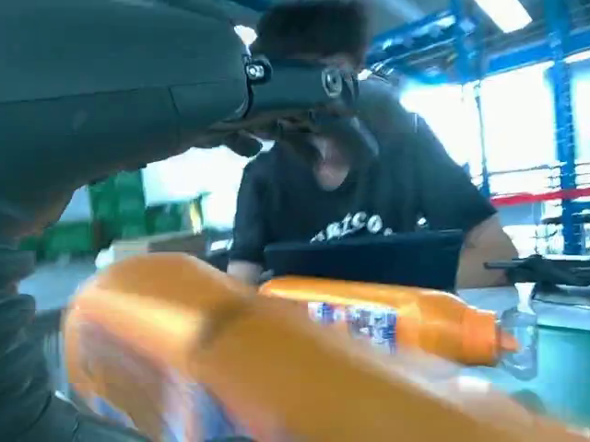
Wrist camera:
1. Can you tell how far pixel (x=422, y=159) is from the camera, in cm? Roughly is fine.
71 cm
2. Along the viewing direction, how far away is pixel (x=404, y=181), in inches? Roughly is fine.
29 in
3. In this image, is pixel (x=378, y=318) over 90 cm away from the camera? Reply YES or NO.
NO
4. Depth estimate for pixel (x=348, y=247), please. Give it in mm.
454 mm
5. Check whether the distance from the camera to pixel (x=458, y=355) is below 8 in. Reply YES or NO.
NO
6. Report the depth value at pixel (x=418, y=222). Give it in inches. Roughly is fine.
29 in
